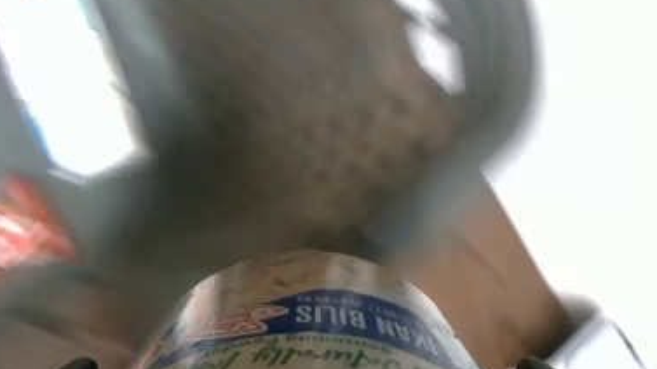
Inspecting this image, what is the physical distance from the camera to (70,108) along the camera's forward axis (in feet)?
1.198

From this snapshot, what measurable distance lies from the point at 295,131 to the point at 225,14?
115mm

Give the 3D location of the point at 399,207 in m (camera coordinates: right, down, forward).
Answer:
(0.070, 0.023, 0.568)

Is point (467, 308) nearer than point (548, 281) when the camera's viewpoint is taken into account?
Yes

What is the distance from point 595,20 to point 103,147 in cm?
42.5

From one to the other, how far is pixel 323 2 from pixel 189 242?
0.267 meters

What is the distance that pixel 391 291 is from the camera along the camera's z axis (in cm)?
9.5

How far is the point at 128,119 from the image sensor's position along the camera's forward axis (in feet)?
1.269

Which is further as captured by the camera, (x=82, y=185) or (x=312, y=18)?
(x=312, y=18)

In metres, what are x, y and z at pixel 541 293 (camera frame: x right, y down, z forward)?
(0.252, 0.130, 0.682)

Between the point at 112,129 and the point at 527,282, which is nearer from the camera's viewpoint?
the point at 112,129

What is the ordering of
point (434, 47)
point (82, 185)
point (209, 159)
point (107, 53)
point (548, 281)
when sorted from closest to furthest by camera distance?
1. point (82, 185)
2. point (107, 53)
3. point (209, 159)
4. point (434, 47)
5. point (548, 281)

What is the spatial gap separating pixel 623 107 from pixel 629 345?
262mm

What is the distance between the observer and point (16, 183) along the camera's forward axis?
1.104 ft

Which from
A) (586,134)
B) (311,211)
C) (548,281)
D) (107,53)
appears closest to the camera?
(107,53)

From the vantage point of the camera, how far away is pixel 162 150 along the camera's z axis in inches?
15.64

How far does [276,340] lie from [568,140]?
56.6 cm

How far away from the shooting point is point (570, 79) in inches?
21.52

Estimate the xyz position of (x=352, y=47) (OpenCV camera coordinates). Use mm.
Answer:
(23, -136, 566)

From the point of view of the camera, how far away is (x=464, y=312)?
59.6cm

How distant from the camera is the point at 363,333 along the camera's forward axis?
0.254 ft

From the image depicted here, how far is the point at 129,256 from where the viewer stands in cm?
36.7

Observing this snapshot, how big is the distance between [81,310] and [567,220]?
0.505 m
